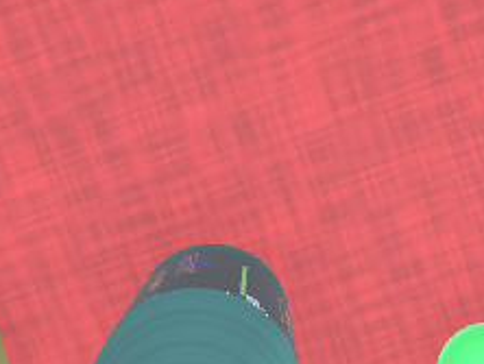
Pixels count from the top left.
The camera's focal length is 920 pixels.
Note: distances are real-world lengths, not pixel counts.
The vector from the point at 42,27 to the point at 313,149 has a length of ten centimetres.
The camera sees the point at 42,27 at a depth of thirty-one centimetres.
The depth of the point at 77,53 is thirty-one centimetres.
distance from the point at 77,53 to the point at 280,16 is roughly seven centimetres
